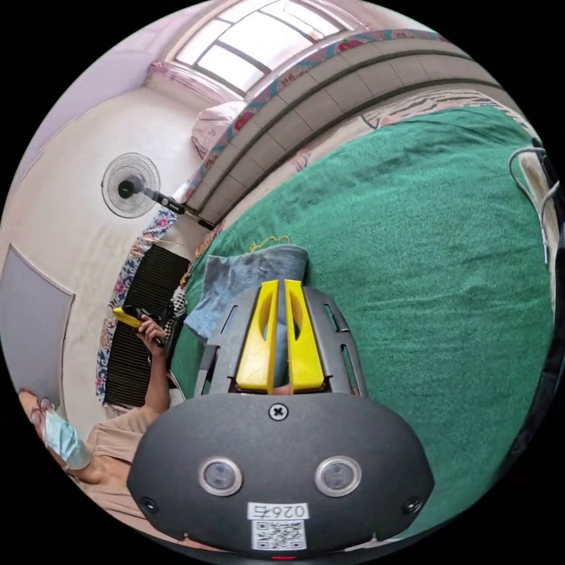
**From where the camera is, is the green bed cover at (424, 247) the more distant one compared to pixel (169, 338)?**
no

